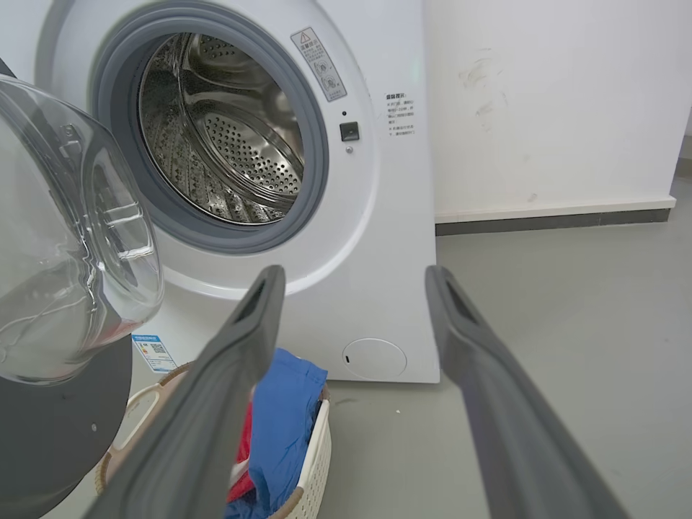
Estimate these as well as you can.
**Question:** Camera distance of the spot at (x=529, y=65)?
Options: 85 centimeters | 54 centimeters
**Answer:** 85 centimeters

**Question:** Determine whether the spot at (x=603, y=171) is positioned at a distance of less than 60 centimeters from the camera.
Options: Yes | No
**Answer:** No

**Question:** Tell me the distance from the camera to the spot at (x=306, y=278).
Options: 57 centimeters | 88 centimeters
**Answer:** 57 centimeters

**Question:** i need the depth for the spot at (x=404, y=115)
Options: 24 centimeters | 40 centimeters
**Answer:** 40 centimeters

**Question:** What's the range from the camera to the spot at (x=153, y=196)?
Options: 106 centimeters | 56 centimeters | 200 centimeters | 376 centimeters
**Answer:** 56 centimeters

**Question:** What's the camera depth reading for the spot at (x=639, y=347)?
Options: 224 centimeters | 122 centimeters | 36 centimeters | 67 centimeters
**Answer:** 67 centimeters

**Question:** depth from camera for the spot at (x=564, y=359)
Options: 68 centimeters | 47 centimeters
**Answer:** 68 centimeters

